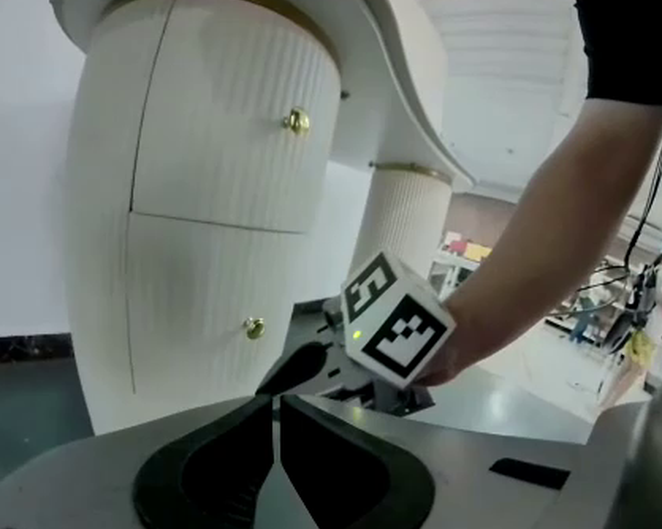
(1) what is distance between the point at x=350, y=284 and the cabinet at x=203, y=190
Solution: ~16.3 centimetres
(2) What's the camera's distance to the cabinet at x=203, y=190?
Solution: ~20.2 centimetres
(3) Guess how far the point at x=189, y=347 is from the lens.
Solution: ~22.9 centimetres
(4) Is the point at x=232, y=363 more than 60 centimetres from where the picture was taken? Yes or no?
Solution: no
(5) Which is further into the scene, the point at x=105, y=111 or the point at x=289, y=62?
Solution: the point at x=289, y=62
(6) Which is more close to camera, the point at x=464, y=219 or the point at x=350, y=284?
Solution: the point at x=350, y=284
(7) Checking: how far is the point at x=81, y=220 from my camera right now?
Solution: ~16.3 centimetres
